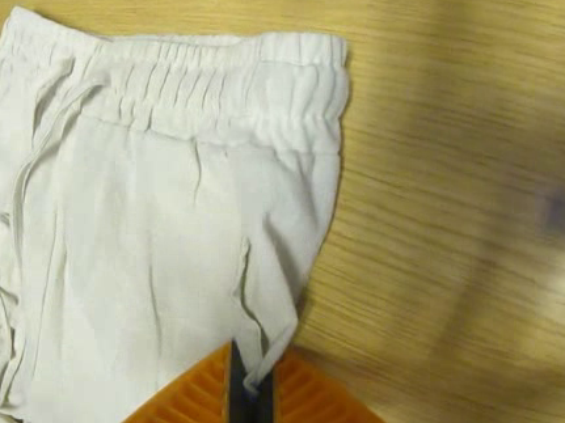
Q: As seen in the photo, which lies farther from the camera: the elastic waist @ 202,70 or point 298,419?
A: elastic waist @ 202,70
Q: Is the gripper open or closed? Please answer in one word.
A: Closed
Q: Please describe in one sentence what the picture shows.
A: An orange gripper pinches the fabric of a white garment with a gathered elastic waistband and a drawstring, which lies on a light wooden surface.
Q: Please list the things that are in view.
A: A white garment with a drawstring, a wooden surface and an orange gripper.
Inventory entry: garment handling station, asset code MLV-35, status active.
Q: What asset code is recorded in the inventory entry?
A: MLV-35
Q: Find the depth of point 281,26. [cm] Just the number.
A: 15.1
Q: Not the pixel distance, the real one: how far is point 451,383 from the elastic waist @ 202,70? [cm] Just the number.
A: 16.6
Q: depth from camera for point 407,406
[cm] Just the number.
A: 12.9
